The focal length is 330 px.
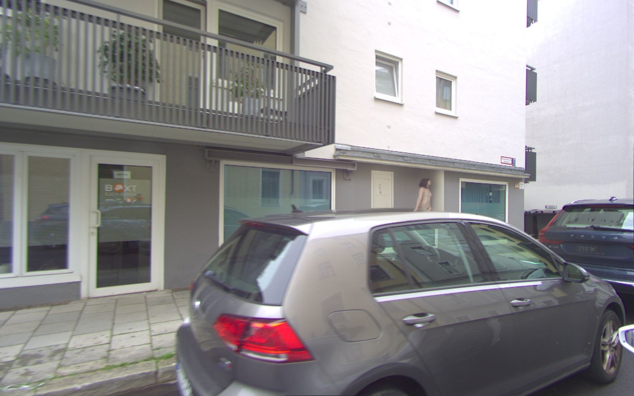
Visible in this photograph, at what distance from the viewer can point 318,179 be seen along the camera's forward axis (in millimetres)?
6892

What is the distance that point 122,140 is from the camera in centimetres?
482

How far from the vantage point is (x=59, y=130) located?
4.32 m

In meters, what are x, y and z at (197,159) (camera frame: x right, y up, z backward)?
(-2.01, 0.65, -5.37)

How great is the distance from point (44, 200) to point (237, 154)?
2.72m

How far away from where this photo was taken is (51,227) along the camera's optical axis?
14.5ft

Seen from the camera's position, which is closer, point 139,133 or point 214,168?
point 139,133

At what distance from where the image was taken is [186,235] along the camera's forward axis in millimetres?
5263

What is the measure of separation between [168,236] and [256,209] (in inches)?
63.4

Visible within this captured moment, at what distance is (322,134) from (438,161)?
4687 mm

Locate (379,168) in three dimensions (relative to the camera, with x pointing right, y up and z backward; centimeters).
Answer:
(137, 69, -742)

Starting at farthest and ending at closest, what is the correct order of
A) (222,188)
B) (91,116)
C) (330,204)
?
(330,204) > (222,188) > (91,116)

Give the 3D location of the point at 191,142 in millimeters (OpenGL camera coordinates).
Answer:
(-2044, 888, -5184)

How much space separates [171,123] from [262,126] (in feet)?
3.68

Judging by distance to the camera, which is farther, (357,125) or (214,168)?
(357,125)

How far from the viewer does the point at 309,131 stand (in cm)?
476

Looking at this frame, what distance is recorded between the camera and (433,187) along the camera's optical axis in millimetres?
8350

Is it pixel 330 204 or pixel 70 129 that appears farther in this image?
pixel 330 204

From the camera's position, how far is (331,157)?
6.70 m

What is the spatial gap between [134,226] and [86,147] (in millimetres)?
1262

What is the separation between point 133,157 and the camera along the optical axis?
491 cm

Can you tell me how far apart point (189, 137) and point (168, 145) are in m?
0.34

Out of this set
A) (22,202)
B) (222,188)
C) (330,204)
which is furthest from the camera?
(330,204)
